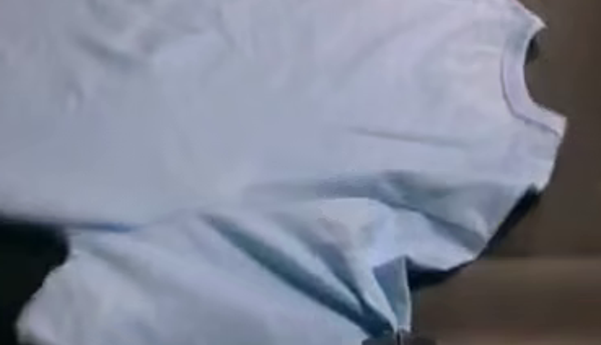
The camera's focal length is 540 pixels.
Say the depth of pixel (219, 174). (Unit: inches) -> ~12.4 inches
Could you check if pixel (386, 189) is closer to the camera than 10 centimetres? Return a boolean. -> false
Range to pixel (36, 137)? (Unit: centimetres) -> ~34.3 centimetres
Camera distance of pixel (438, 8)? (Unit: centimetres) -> ~44.1 centimetres
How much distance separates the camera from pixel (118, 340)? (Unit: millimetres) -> ~253 millimetres
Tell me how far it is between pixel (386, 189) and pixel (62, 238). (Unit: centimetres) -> ~17.1 centimetres
